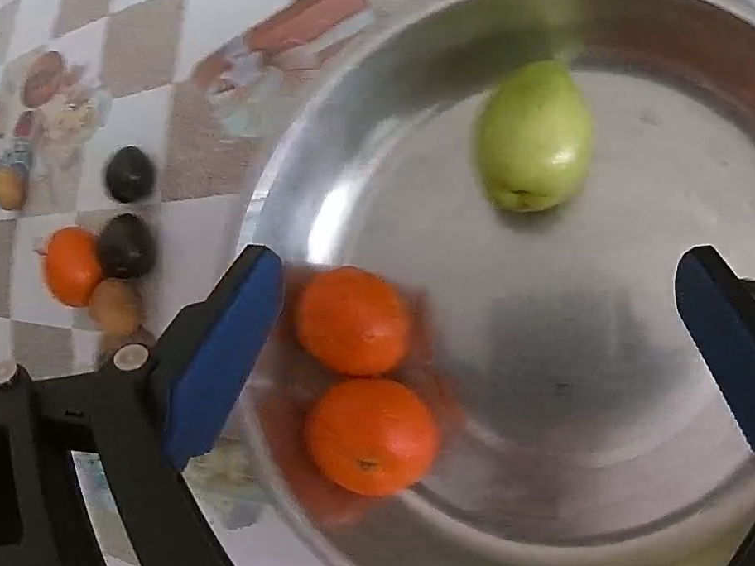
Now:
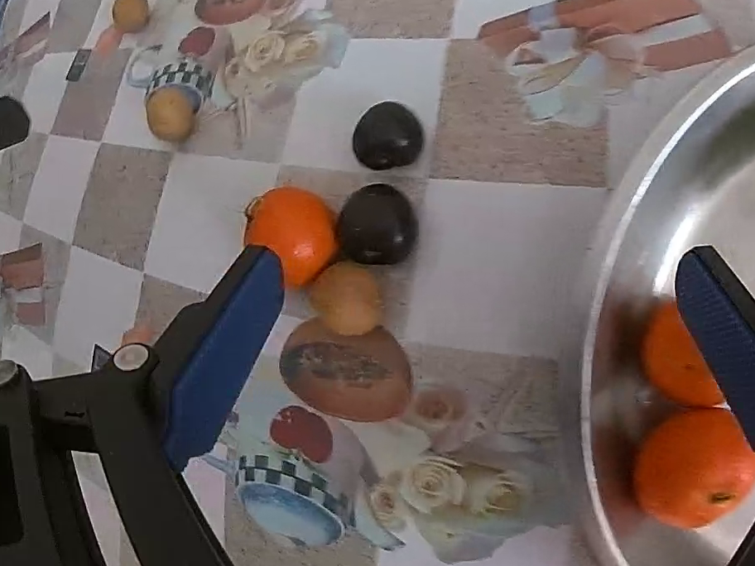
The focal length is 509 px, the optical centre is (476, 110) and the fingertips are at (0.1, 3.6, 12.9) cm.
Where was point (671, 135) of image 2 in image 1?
[286, 132]
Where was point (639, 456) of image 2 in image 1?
[306, 425]
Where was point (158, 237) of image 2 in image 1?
[15, 288]
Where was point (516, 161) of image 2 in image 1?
[216, 177]
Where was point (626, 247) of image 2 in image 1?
[260, 237]
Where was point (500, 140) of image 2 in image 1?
[205, 161]
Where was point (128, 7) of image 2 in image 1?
out of view
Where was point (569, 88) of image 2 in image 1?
[252, 105]
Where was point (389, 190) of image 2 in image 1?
[130, 217]
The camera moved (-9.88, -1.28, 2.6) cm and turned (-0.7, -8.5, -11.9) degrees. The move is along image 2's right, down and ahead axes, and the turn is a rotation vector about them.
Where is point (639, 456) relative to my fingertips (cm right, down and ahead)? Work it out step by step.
Match in image 1: (306, 425)
Lens distortion: too large to triangulate
Depth ≈ 11.5 cm
Right of the camera ≈ 4.7 cm
Down from the camera ≈ 9.9 cm
Offset = (right, down, depth) − fingertips = (4.7, 9.9, 11.5) − (0.1, 3.6, 12.9) = (4.6, 6.3, -1.4) cm
Between the fingers? no
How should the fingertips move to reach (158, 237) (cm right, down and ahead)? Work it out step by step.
Match in image 1: (15, 288)
Lens distortion: too large to triangulate
Depth ≈ 19.7 cm
Right of the camera ≈ -14.7 cm
Down from the camera ≈ 5.8 cm
Offset = (right, down, depth) − fingertips = (-14.7, 5.8, 19.7) − (0.1, 3.6, 12.9) = (-14.8, 2.2, 6.8) cm
Between the fingers? no
